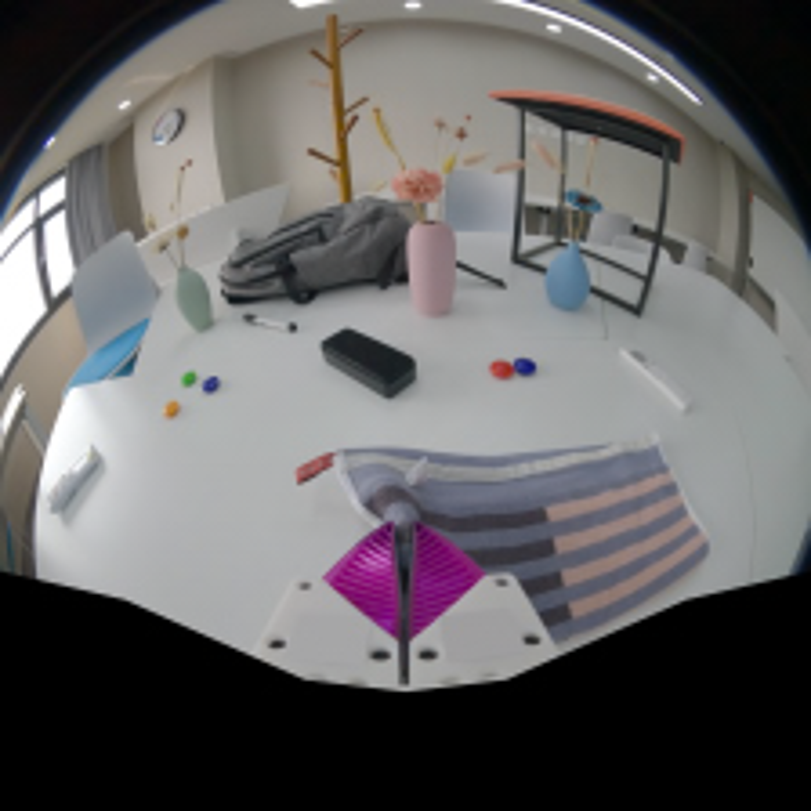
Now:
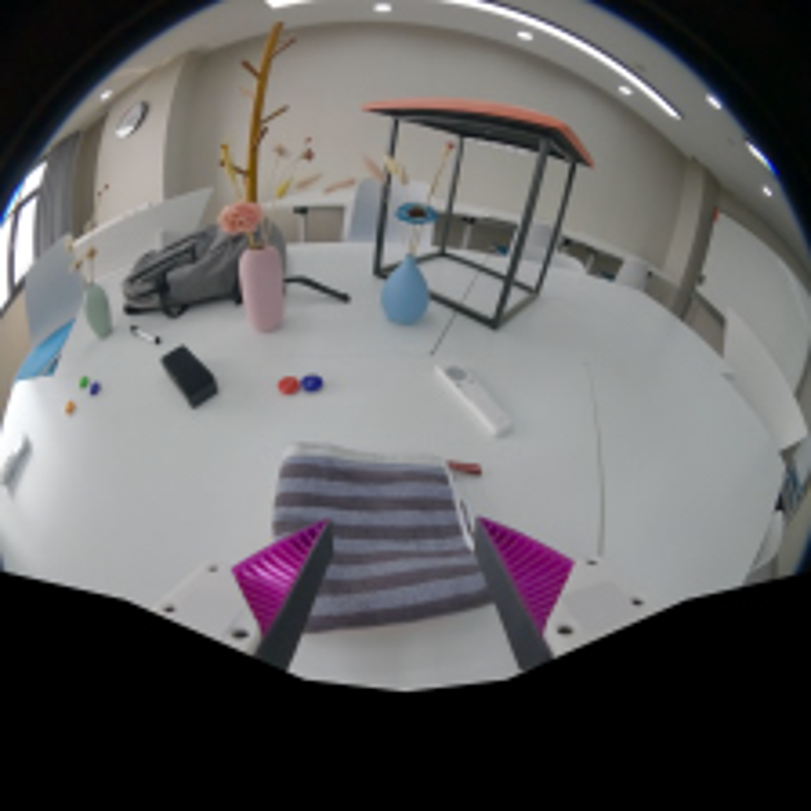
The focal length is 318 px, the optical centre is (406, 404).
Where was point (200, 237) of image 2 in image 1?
[327, 217]
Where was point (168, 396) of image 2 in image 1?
[341, 386]
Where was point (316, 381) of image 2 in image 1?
[527, 364]
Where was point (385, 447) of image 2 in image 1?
[614, 427]
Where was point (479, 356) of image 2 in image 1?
[641, 341]
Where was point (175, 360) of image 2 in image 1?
[345, 343]
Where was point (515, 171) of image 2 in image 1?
[578, 160]
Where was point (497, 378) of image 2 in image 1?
[662, 361]
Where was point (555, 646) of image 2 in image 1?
on the gripper
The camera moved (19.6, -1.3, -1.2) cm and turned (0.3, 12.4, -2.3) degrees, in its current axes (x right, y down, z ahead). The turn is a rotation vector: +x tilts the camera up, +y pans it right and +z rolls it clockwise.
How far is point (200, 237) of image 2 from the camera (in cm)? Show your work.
In image 1: (327, 217)
Lens distortion: too large to triangulate
Depth ≈ 52.3 cm
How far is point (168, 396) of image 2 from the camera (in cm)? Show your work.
In image 1: (341, 386)
Lens distortion: too large to triangulate
Depth ≈ 37.7 cm
